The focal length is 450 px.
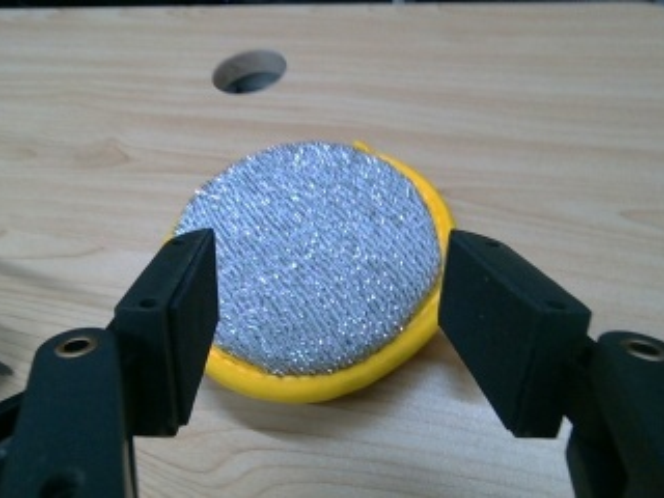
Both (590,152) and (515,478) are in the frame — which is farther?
(590,152)

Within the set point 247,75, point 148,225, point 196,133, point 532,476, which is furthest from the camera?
point 247,75

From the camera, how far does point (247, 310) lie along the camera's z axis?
0.508 feet

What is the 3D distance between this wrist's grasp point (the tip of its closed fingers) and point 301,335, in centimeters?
4.3

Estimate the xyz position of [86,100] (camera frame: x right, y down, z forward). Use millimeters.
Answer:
(-168, -101, 293)

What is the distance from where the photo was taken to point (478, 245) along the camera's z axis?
9.7 cm

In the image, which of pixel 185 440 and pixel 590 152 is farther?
pixel 590 152

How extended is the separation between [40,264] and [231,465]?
14.2 centimetres

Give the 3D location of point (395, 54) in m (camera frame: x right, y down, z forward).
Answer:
(0.039, -0.121, 0.285)

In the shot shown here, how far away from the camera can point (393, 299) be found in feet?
0.50

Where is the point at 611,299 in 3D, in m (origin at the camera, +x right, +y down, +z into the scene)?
(0.105, 0.019, 0.179)

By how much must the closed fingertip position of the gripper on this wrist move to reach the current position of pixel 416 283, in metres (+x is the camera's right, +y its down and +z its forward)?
(0.029, 0.005, 0.044)

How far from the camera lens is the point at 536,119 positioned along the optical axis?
0.24 metres

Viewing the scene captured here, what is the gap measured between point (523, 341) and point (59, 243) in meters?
0.22

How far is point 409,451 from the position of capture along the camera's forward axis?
0.15 m

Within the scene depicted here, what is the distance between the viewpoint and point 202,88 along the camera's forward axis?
0.939 feet

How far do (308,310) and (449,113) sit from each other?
152mm

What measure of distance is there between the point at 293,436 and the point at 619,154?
0.19m

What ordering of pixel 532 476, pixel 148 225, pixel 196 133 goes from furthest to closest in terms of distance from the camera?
pixel 196 133 > pixel 148 225 > pixel 532 476

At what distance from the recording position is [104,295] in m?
0.20

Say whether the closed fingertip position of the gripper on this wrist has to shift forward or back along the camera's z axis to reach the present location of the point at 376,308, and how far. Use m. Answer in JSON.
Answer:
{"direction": "forward", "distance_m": 0.038}

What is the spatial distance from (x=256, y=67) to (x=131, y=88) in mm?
86

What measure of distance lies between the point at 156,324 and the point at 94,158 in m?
0.23

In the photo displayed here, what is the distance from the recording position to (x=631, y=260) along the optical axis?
0.19 meters

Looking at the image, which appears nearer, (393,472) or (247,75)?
(393,472)

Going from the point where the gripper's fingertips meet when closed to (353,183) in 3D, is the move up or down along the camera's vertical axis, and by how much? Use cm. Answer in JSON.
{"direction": "up", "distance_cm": 3.3}

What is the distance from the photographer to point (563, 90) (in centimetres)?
25.1
